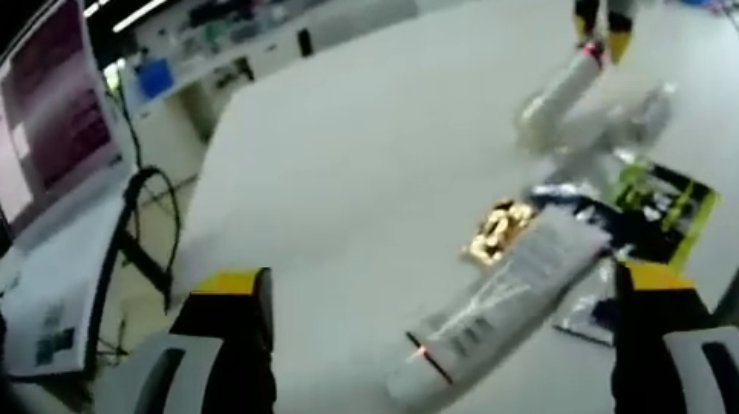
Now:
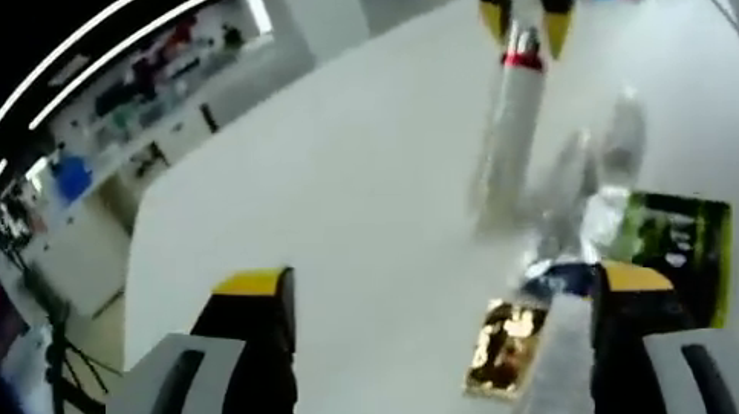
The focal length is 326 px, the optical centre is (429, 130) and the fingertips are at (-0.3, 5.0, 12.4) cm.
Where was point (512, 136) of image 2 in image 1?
[558, 100]
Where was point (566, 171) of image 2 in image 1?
[591, 128]
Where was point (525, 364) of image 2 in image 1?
[508, 242]
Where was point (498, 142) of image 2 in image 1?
[546, 99]
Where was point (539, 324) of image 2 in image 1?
[529, 218]
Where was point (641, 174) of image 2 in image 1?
[651, 148]
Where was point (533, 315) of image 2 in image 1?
[527, 211]
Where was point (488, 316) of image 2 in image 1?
[496, 205]
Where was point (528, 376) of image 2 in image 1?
[506, 250]
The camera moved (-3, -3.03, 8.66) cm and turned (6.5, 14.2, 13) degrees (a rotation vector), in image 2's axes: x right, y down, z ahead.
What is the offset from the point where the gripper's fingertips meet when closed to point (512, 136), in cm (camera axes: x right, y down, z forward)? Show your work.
Same point in image 1: (558, 100)
Lens distortion: too large to triangulate
Estimated depth: about 24.3 cm
Right of the camera: about 6.4 cm
Down from the camera: about 0.4 cm
Offset = (right, down, depth) - fingertips = (6.4, 0.4, 24.3) - (-0.3, 5.0, 12.4) = (6.7, -4.6, 11.9) cm
Is that point where the fingertips would close? no
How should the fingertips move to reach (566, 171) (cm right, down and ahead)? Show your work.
Same point in image 1: (591, 128)
Lens distortion: large, but it mostly cancels out here
Without the rotation = (591, 128) rotated by (-6.5, -14.2, -13) degrees = (500, 139)
Disparity in x = 500 - 566 = -66 px
Pixels from centre = 500 - 429 = 71 px
Depth = (focal length * move right - pixels from centre * move ahead) / disparity = (326 * (-3) - 71 * 8.66) / (-66) = (-978 - 614.86) / (-66) = -1592.86 / (-66) = 24.1 cm
Right of the camera: about 10.9 cm
Down from the camera: about 3.3 cm
Offset = (right, down, depth) - fingertips = (10.9, 3.3, 24.1) - (-0.3, 5.0, 12.4) = (11.2, -1.7, 11.7) cm
Is that point where the fingertips would close? no
